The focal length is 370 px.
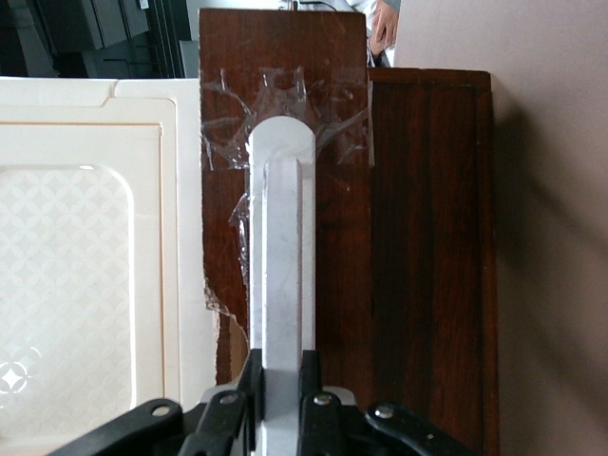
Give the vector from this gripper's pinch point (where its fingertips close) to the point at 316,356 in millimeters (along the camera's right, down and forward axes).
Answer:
(16, -2, -13)

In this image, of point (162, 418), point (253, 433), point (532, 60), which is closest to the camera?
point (162, 418)

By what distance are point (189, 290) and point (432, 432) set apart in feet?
0.704

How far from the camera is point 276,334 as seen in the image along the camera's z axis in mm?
132

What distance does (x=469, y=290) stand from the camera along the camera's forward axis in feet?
0.895

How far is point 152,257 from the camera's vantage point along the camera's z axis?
10.82 inches

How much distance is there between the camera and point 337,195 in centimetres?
17.4

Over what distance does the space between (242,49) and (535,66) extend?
18.4cm

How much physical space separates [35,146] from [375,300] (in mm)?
273

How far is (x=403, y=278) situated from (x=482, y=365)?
0.089 meters

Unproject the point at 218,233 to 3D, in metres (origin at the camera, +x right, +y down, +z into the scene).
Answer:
(-0.041, 0.000, 0.173)

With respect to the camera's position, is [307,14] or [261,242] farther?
[307,14]

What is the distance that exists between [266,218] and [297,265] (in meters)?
0.021

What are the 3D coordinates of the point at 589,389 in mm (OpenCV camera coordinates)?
(150, 82, 195)

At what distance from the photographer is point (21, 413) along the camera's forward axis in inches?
10.69

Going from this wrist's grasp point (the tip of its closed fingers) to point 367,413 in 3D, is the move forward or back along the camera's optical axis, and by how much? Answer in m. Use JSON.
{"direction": "back", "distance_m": 0.055}

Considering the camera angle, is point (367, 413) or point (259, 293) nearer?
point (367, 413)

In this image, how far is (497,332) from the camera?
0.910ft

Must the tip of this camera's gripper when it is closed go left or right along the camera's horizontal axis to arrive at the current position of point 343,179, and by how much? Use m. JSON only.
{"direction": "right", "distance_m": 0.029}

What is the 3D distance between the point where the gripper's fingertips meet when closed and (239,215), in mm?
65

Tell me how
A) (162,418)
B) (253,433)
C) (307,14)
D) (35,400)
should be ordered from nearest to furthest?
(162,418) → (253,433) → (307,14) → (35,400)

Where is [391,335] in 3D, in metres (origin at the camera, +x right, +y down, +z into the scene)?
(0.062, 0.075, 0.269)

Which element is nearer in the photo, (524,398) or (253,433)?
(253,433)

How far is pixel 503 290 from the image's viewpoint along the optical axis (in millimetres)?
270

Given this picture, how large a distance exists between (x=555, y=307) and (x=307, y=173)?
17.7cm

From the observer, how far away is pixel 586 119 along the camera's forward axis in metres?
0.191

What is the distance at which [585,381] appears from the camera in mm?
197
